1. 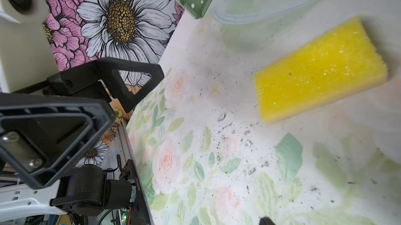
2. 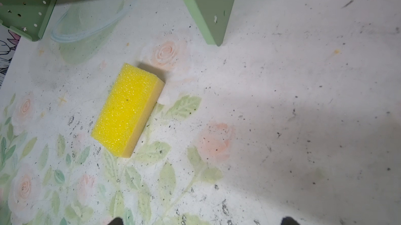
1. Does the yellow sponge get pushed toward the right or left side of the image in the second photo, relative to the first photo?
left
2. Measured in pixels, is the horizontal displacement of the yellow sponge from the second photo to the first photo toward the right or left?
right
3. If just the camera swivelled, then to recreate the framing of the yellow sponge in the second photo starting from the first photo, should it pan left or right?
right
